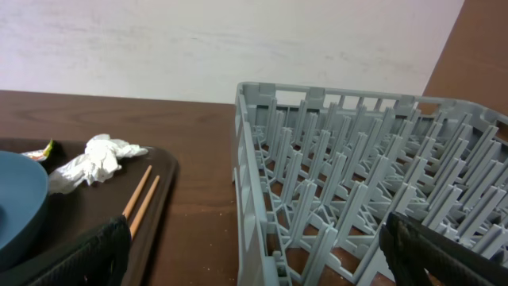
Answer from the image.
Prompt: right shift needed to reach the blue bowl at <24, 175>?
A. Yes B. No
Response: B. No

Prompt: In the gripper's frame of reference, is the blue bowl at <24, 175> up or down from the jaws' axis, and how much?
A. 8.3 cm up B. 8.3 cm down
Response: B. 8.3 cm down

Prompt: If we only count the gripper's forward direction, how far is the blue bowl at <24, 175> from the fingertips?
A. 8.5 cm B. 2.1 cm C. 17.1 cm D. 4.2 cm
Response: C. 17.1 cm

